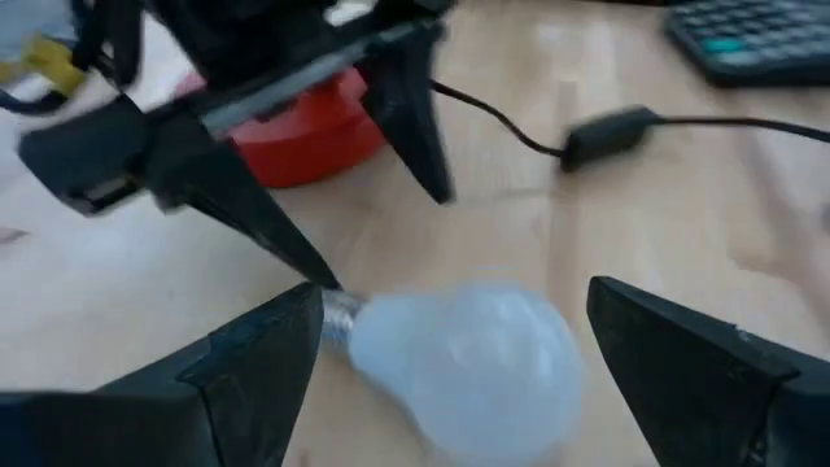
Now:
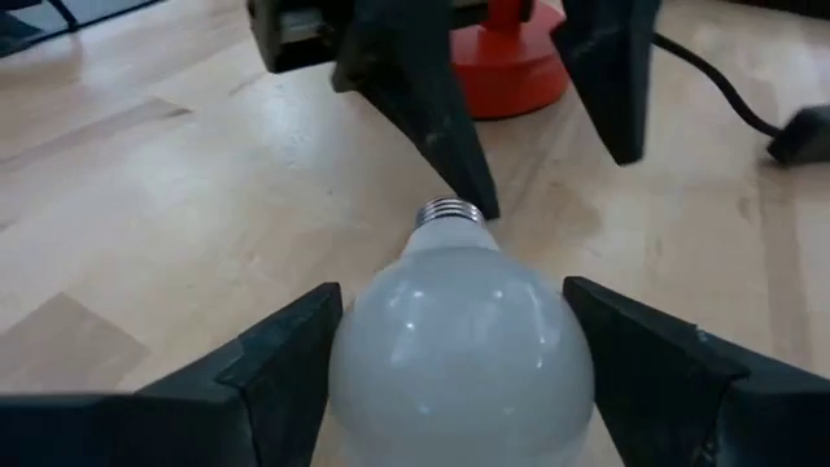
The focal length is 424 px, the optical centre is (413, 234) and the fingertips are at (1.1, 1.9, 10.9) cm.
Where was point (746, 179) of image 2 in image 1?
[540, 191]
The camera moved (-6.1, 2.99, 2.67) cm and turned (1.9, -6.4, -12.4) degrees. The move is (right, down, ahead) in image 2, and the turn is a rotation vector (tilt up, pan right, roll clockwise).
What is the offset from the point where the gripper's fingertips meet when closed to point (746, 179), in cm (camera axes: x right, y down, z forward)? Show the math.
In image 1: (540, 191)
Lens distortion: small
With the camera's turn undone = (540, 191) rotated by (-1.9, 6.4, 12.4) degrees = (598, 238)
Shift in x = 598 - 746 = -148 px
Pixels from centre = 598 - 413 = 185 px
Depth = (focal length * move right - pixels from centre * move ahead) / shift = (424 * (-6.1) - 185 * 2.67) / (-148) = (-2586.4 - 493.95) / (-148) = -3080.35 / (-148) = 20.8 cm
Right of the camera ≈ 16.6 cm
Down from the camera ≈ -2.7 cm
Offset = (right, down, depth) - fingertips = (16.6, -2.7, 20.8) - (1.1, 1.9, 10.9) = (15.5, -4.6, 9.9) cm
Is that point where the fingertips would close? no
